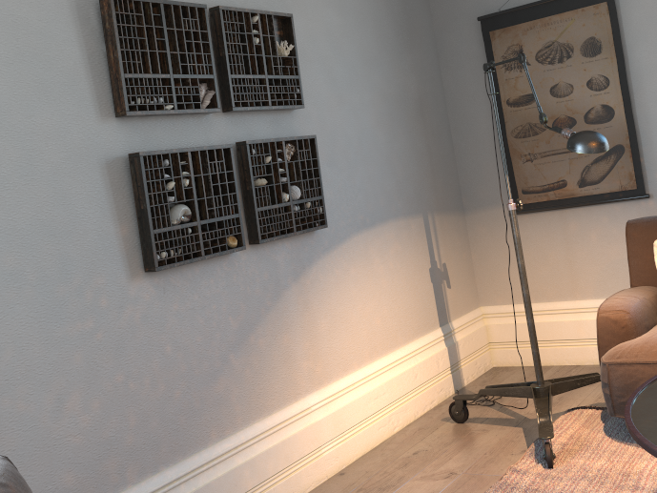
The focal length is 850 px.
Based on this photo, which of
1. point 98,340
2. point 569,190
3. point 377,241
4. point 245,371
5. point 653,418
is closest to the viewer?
point 653,418

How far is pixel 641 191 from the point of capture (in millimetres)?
4295

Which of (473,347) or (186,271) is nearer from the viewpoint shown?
(186,271)

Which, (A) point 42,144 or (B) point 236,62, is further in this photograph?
(B) point 236,62

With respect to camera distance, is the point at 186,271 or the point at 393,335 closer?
the point at 186,271

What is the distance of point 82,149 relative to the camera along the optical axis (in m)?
2.82

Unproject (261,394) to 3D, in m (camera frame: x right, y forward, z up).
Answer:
(-0.26, 3.41, -0.58)

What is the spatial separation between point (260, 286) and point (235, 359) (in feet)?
1.07

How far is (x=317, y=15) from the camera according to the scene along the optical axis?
3946 millimetres

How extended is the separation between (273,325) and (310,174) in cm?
68

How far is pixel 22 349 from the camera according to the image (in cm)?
259

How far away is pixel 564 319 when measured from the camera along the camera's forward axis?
4667mm

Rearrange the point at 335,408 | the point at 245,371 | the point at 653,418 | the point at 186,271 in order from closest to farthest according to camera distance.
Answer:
the point at 653,418
the point at 186,271
the point at 245,371
the point at 335,408

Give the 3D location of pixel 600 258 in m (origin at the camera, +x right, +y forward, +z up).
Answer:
(1.48, 4.52, -0.07)

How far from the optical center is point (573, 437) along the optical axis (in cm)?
342

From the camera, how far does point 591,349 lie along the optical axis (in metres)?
4.59

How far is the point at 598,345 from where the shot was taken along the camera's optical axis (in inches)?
134

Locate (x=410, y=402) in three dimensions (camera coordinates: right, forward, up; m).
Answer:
(0.41, 4.20, -0.77)

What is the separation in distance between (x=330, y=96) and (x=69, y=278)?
66.4 inches

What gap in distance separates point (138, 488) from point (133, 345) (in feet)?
1.53

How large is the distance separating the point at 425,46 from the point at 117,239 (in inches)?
99.1

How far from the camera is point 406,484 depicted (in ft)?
11.1

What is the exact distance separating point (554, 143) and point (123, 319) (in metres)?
2.63
